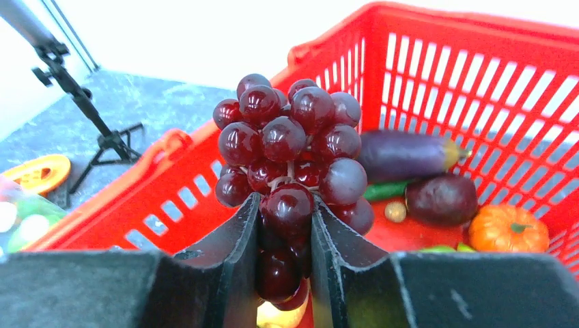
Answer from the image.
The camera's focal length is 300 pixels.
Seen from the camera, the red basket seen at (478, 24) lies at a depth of 29.7 cm.
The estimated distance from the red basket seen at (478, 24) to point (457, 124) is 11.4 cm.
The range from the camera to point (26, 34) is 38.4 cm.
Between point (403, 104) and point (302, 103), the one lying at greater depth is point (403, 104).
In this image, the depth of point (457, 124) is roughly 36.1 cm.
